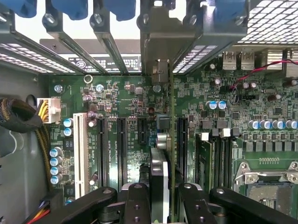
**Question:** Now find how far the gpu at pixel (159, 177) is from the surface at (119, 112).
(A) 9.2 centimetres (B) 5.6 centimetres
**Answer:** A

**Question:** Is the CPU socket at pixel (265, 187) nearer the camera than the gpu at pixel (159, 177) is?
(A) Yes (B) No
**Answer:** B

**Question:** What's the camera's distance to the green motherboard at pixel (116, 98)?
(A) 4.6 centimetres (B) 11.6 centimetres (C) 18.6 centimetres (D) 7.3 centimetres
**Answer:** C

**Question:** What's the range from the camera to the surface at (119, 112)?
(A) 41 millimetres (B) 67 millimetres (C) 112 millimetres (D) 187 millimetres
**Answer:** D

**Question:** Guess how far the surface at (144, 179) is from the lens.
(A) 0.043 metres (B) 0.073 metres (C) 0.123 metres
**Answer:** C

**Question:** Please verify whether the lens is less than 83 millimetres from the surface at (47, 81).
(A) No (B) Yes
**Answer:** A

